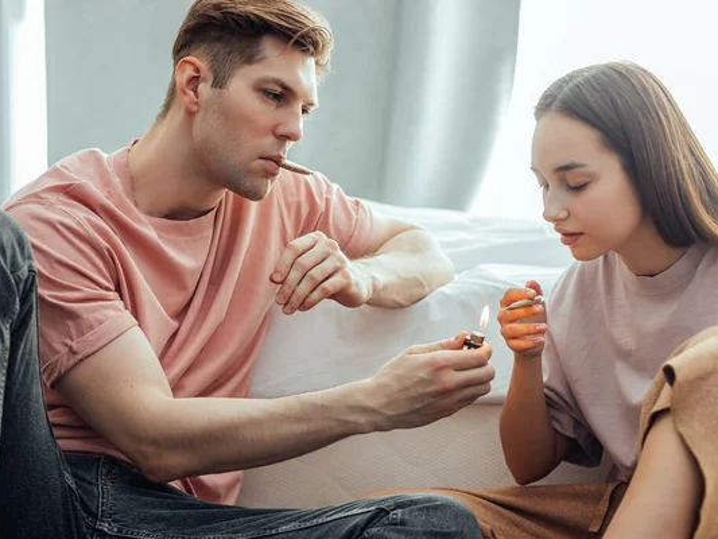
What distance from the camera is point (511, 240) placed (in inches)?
79.3

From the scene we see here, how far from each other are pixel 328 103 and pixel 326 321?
5.55 feet

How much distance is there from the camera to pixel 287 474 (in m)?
1.65

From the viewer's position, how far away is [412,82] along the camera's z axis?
3186 millimetres

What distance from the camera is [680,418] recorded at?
116cm

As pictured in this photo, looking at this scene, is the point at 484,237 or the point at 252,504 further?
the point at 484,237

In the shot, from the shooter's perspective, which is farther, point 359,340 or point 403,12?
point 403,12

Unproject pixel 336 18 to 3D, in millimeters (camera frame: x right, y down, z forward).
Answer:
(-69, -757, 3236)

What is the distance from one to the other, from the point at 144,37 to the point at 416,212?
1.37 m

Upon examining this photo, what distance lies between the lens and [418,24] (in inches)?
125

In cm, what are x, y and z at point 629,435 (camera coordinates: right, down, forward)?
(38, 23, 152)

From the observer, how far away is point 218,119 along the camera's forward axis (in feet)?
5.15

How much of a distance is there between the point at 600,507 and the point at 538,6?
198 cm

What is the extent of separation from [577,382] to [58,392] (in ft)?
2.41

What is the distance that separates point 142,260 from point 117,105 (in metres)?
1.86

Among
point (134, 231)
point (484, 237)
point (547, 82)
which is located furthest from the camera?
point (547, 82)

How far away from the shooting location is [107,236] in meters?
1.44

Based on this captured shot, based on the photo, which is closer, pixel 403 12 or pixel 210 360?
pixel 210 360

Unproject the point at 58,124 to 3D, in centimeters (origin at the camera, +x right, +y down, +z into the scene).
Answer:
(-91, -44, 324)

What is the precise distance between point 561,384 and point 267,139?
56 centimetres

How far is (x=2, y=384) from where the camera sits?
1.12 metres

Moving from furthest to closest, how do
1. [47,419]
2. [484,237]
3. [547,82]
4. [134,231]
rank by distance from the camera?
[547,82], [484,237], [134,231], [47,419]

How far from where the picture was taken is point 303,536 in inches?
48.7
